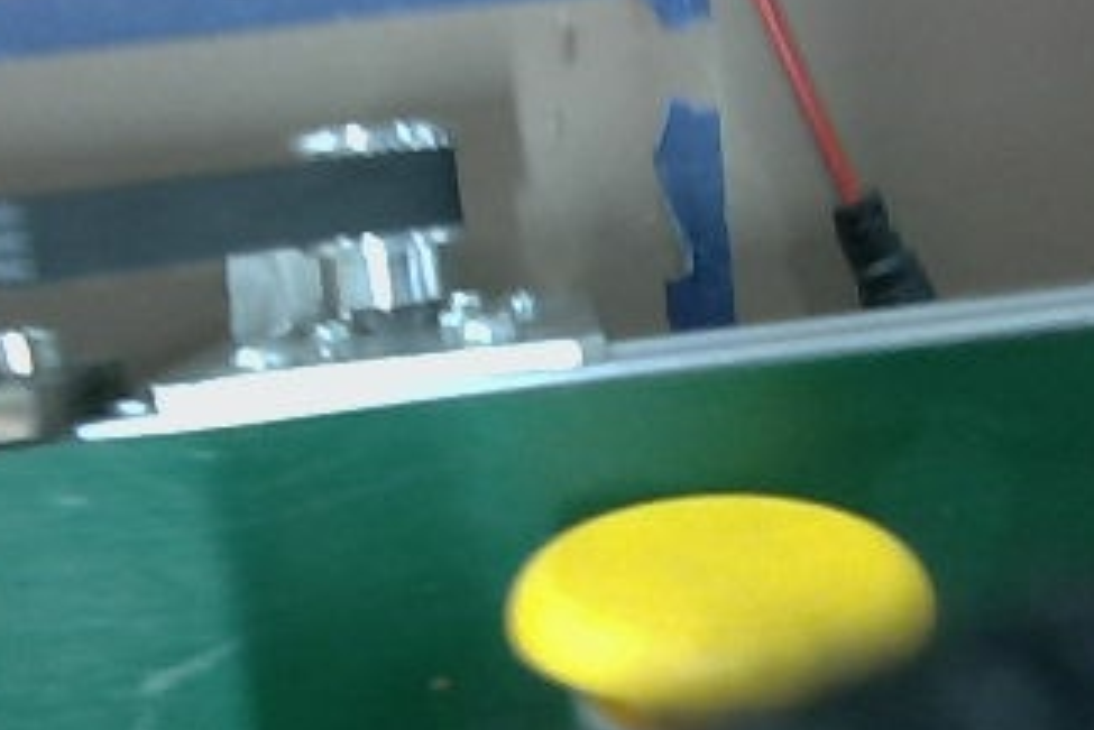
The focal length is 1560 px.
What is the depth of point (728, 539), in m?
0.159
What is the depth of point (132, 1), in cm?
22.2
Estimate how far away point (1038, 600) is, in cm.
16.8
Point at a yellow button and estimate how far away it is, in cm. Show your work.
Pixel: (691, 613)
Endpoints: (520, 651), (913, 558)
Apparent size = √((913 − 520)² + (651 − 558)²) = 404 px
Actual size ≈ 4.1 cm
Distance = focal length × actual size ÷ apparent size = 1560 × 4.1 ÷ 404 = 15.8 cm
